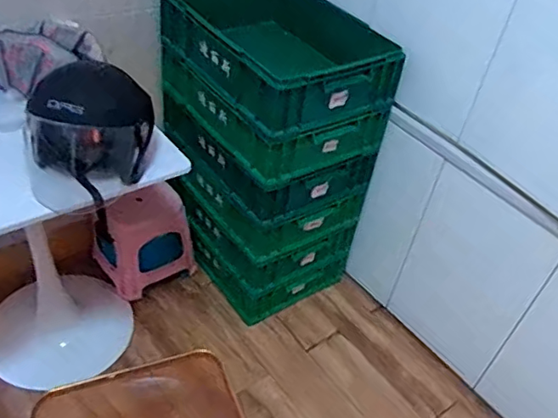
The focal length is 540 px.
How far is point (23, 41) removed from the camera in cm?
117.9

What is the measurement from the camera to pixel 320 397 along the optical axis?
1603 millimetres

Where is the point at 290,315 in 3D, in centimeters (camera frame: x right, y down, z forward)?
(3.7, 35.9, 178.6)

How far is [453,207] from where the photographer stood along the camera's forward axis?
151.0cm

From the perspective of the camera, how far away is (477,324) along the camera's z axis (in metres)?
1.537

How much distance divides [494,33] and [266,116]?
563 mm

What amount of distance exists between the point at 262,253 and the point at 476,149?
656mm

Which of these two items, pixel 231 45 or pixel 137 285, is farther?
pixel 137 285

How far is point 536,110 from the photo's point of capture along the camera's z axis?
1245 millimetres

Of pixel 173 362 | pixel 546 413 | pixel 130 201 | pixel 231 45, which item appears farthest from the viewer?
pixel 130 201

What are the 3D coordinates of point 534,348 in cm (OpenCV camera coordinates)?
(72.6, 39.8, 149.6)

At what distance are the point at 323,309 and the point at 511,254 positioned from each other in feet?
2.145

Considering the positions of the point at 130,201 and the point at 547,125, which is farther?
the point at 130,201

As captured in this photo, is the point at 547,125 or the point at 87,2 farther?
the point at 87,2

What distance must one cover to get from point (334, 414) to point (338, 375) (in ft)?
0.424

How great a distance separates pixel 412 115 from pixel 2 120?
1026 millimetres

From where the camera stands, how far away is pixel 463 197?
1.478 m

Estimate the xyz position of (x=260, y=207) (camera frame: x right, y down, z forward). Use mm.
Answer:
(-52, -4, 1493)

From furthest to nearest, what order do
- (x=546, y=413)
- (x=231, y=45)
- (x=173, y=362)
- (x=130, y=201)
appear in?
(x=130, y=201) > (x=546, y=413) > (x=231, y=45) > (x=173, y=362)

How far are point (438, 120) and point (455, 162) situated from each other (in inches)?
4.72

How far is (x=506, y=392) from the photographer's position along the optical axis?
157.5 centimetres

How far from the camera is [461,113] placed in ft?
4.513

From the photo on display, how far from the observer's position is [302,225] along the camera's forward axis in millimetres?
1593
